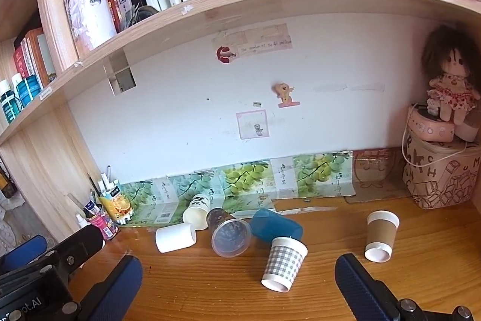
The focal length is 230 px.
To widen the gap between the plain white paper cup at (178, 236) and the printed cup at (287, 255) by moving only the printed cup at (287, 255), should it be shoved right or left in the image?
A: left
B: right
B

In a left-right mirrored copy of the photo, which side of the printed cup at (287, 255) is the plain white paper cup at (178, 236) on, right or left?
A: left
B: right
B

